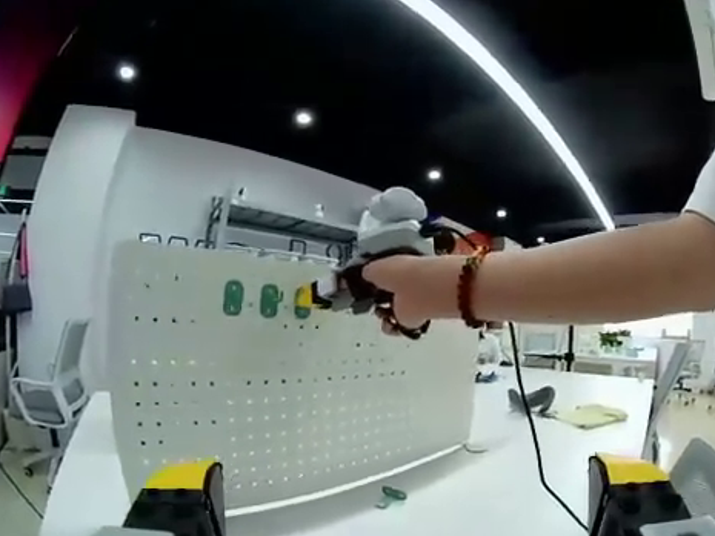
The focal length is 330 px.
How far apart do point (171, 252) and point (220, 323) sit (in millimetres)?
110

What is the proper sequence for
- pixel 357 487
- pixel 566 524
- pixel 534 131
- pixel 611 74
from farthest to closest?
1. pixel 534 131
2. pixel 611 74
3. pixel 357 487
4. pixel 566 524

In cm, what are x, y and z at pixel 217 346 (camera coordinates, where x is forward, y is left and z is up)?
(38.0, 18.1, -9.3)

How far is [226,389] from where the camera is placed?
0.379 metres

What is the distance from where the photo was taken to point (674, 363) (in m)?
0.722

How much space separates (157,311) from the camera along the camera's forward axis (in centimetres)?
33.8

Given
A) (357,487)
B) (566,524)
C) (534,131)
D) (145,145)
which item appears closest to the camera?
(566,524)

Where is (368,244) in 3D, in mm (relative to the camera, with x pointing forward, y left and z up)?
(342, -11, 24)

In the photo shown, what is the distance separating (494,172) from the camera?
378.6cm

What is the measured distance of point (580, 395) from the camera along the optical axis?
1.083m

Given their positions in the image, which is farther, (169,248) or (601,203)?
(601,203)

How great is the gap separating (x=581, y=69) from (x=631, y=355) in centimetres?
297.5

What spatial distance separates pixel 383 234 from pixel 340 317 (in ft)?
0.660

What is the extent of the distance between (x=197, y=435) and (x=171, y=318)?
0.501ft

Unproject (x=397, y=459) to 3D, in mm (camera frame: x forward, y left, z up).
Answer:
(536, -68, -362)

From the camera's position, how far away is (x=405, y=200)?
336 mm

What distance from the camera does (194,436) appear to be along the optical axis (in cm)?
34.2

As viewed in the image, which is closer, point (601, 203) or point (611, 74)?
point (611, 74)

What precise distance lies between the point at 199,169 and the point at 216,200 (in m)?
0.364

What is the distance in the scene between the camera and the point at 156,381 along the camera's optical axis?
1.068 ft

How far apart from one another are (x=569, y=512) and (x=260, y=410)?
503mm

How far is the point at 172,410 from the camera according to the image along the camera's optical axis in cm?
33.2

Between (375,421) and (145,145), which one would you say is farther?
(145,145)
